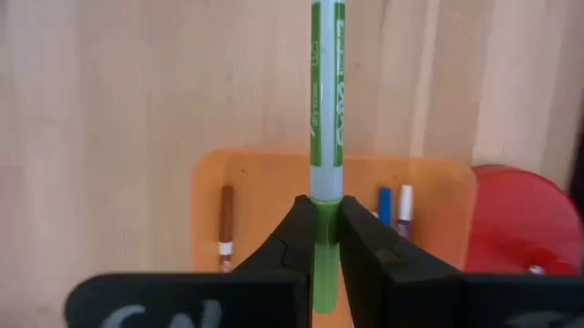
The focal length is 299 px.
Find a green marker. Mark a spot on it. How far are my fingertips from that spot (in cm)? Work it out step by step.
Where the fingertips would meet: pixel (322, 216), depth ~ 10.9 cm
Green marker: pixel (326, 101), depth ~ 9.5 cm
Ahead = object depth - fingertip depth = 9.5 - 10.9 = -1.4 cm
Right of the fingertips ~ 0.0 cm
Down from the fingertips ~ -3.9 cm
Straight-line distance = sqrt(ahead**2 + right**2 + down**2) = sqrt((-1.4)**2 + 0.0**2 + (-3.9)**2) = 4.1 cm
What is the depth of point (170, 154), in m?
0.239
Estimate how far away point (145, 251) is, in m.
0.251
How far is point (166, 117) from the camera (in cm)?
23.4
